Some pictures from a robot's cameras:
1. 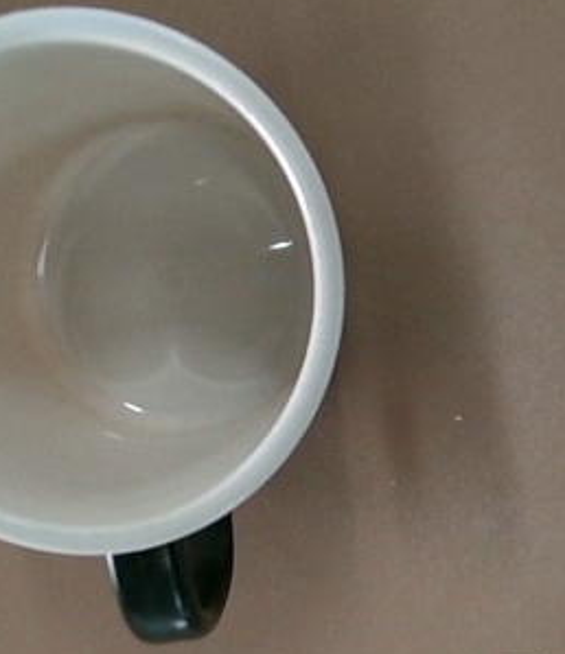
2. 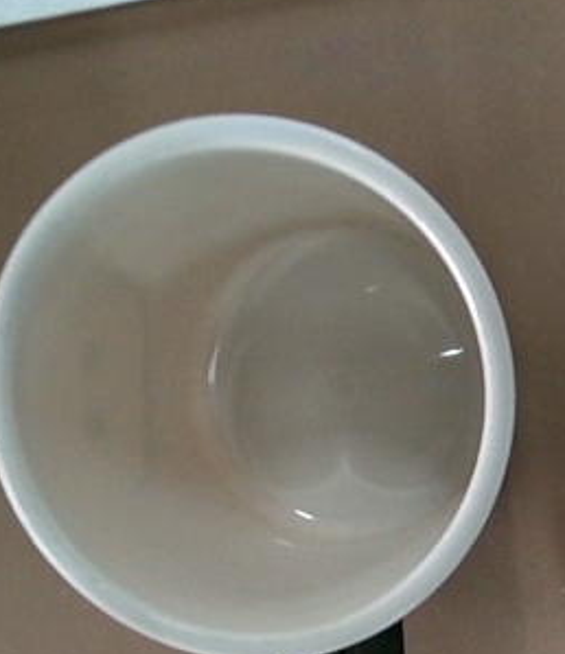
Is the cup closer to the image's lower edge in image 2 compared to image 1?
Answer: yes
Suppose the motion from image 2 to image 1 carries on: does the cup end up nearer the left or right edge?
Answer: left
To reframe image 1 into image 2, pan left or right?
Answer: left
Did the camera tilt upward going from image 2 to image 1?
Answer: no
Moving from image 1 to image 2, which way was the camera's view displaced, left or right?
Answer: left
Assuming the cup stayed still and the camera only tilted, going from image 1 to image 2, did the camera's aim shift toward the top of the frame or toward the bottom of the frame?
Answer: toward the top of the frame
